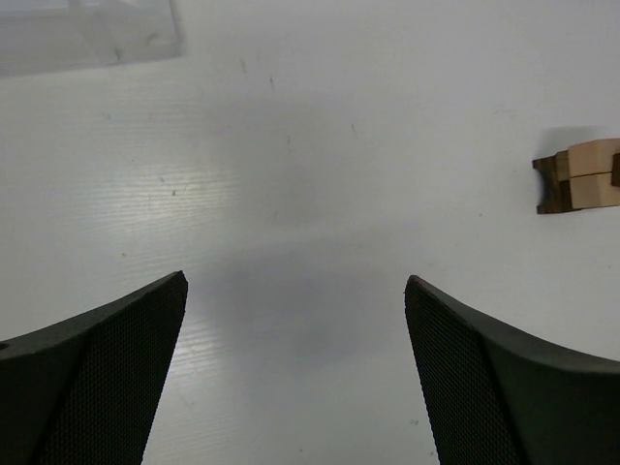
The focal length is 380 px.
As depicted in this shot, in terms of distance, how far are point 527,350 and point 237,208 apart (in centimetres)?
28.6

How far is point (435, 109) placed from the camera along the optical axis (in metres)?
0.380

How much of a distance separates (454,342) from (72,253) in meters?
0.312

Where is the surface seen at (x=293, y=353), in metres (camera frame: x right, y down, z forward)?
(-0.014, 0.109, 0.351)

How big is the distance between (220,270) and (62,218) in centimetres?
13.3

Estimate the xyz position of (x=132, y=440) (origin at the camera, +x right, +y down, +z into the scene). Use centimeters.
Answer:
(-5.0, 5.8, 10.5)

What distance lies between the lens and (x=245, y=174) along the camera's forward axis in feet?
1.109

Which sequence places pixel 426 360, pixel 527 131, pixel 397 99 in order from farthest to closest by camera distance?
pixel 527 131
pixel 397 99
pixel 426 360

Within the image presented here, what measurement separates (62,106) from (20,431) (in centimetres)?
31.3

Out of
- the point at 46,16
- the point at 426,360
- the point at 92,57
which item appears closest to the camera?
the point at 426,360

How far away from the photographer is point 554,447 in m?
0.061

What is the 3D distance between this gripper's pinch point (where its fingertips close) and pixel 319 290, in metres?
0.210

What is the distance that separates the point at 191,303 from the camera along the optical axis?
32.9cm

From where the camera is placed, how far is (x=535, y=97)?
16.04 inches

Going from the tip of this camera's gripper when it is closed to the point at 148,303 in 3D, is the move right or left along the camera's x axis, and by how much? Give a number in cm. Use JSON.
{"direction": "left", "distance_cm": 4.3}

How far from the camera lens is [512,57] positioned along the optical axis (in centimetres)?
40.0

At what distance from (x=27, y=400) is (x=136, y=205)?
0.274 metres

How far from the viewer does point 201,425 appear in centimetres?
33.3

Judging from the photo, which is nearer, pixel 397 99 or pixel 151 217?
pixel 151 217

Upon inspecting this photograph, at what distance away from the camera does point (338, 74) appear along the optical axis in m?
0.356

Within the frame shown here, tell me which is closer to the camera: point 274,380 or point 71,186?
point 71,186

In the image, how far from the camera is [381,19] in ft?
1.199

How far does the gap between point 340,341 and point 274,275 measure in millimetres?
90

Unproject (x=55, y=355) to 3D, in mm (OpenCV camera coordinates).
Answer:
(-50, 24, 74)

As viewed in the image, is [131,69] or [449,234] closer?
[131,69]

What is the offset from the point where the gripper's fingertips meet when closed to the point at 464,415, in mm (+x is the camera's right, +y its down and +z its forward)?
(44, 26, -58)

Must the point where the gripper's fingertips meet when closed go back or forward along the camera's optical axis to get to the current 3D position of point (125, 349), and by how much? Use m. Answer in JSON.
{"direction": "back", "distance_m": 0.048}
